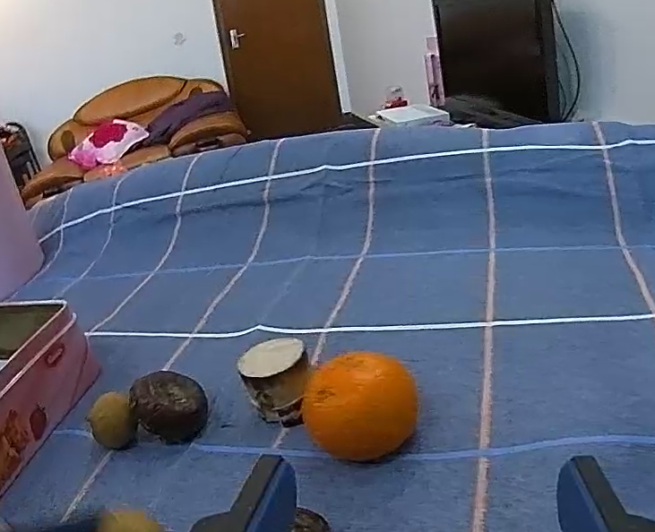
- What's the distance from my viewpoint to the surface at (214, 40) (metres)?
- 3.987 m
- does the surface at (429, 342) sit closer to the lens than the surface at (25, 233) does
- yep
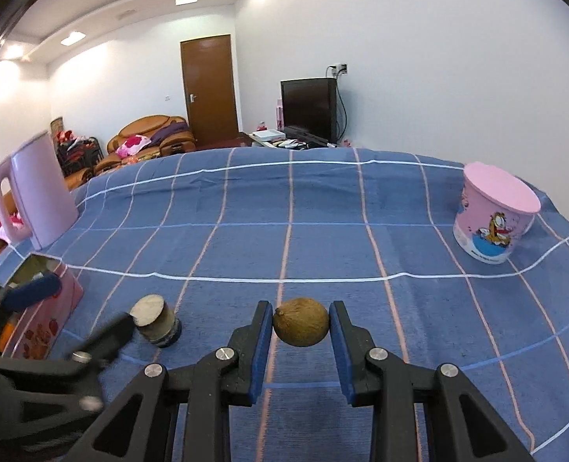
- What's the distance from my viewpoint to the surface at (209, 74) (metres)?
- 3.306 m
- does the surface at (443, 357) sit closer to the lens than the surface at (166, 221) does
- yep
